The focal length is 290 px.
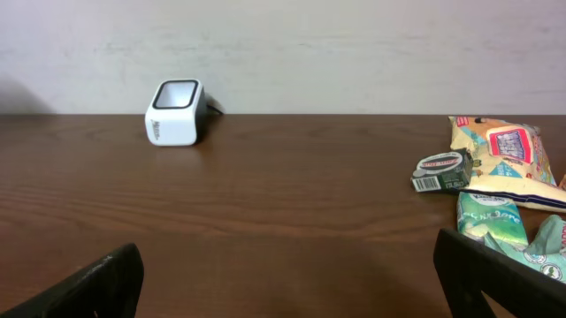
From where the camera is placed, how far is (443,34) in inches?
19.50

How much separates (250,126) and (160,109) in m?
0.17

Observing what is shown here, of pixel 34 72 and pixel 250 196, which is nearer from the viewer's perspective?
pixel 250 196

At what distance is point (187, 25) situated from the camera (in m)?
0.53

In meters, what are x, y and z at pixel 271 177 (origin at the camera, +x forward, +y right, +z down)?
(0.416, -0.014, 0.029)

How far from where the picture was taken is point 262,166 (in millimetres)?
442

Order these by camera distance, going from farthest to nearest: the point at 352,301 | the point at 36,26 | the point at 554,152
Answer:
the point at 36,26 → the point at 554,152 → the point at 352,301

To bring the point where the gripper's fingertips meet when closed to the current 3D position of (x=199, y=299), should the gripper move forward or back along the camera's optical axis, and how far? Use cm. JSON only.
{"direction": "forward", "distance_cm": 16.6}

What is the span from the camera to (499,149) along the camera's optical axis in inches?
14.92

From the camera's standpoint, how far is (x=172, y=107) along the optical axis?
487 mm

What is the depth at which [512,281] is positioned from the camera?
6.2 cm

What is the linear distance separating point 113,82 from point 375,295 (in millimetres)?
630

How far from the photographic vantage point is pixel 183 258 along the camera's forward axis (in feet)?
0.99

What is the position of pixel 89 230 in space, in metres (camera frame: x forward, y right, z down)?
(0.338, -0.227, 0.086)

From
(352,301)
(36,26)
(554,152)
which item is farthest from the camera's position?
(36,26)

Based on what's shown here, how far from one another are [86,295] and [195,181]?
356 millimetres

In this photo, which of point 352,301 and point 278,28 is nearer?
point 352,301

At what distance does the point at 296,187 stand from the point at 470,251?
12.63 inches

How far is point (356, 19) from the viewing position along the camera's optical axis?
0.50 m

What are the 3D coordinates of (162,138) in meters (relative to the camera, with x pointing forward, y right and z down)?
(0.491, -0.203, -0.033)

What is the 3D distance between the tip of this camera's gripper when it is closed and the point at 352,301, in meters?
0.20

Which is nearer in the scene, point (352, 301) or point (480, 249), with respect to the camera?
point (480, 249)

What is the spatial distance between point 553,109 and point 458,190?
1.251ft

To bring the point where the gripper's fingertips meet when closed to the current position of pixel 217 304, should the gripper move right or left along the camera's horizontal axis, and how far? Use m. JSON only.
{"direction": "left", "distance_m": 0.056}

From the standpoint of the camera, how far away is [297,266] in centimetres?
28.7

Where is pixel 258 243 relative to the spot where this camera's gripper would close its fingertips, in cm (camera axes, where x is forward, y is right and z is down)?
(22.0, -2.4, 5.9)

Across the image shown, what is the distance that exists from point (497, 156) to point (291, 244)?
0.956 feet
